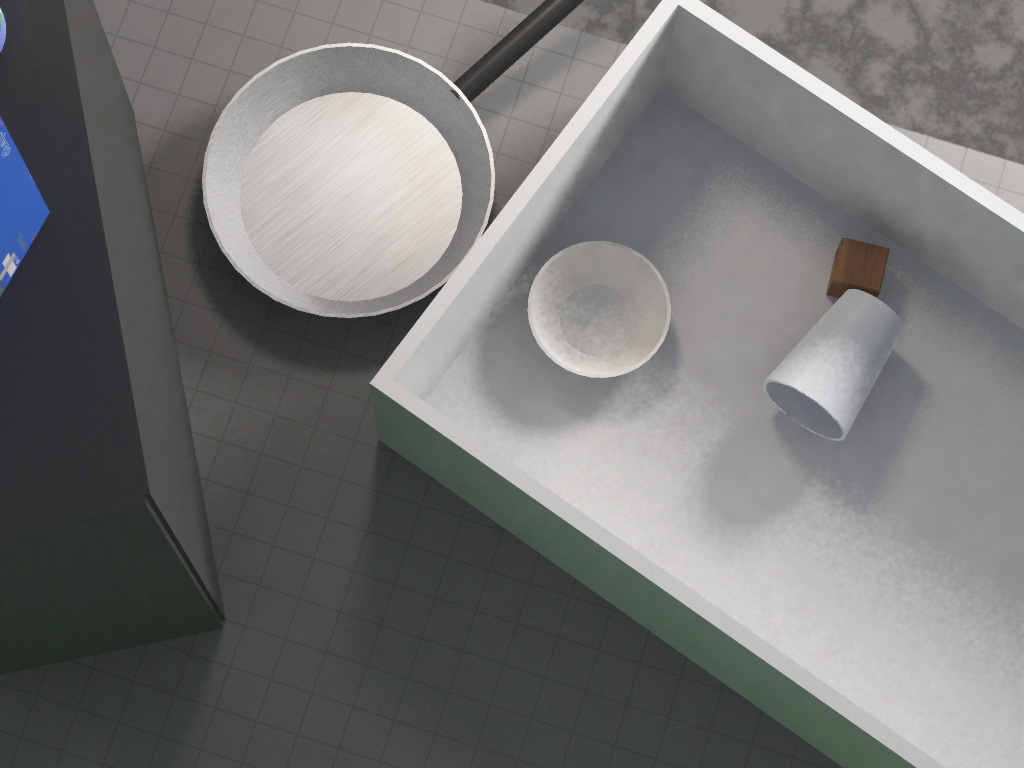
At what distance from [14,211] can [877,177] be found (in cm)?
74.8

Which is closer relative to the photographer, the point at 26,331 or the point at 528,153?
the point at 26,331

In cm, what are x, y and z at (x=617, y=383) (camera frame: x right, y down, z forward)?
(8.7, 0.0, 188.2)

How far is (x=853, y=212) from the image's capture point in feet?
6.292

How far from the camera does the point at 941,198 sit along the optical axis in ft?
5.866

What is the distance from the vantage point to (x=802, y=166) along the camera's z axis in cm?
190.4

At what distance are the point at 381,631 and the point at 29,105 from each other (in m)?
0.566

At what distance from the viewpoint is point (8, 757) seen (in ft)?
5.887

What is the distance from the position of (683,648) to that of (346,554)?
0.280 metres

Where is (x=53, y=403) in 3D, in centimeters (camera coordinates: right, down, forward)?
(-28.0, 1.2, 140.1)

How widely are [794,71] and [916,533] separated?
1.266 feet

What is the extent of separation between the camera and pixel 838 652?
1.826 m

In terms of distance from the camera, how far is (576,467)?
1862mm

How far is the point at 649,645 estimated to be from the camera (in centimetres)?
182.8

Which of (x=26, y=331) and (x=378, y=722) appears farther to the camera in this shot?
(x=378, y=722)

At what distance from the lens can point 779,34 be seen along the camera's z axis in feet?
9.000
